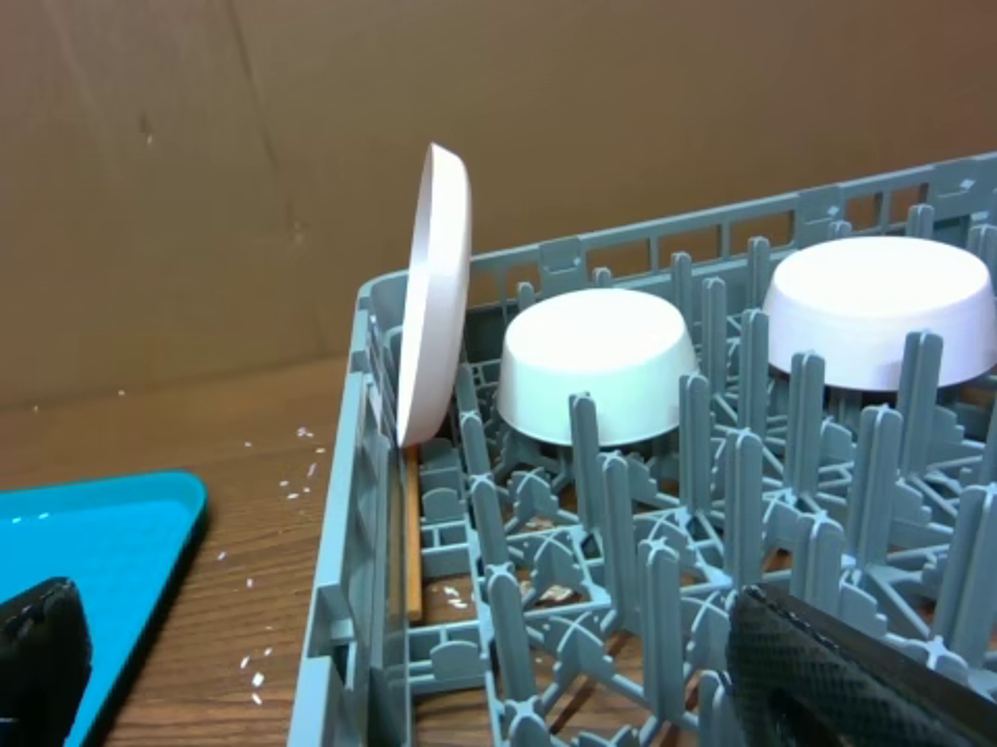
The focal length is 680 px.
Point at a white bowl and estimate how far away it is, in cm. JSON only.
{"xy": [599, 343], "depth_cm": 35.4}
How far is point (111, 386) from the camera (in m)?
0.683
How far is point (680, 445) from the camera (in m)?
0.328
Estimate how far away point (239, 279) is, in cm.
62.3
